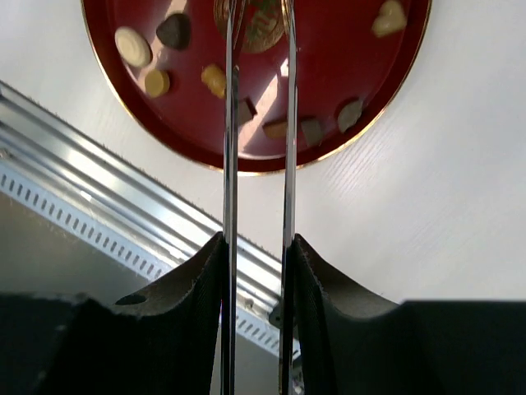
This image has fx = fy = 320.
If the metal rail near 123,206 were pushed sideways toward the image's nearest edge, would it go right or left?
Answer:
left
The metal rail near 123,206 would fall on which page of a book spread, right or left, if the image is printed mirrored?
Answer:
right
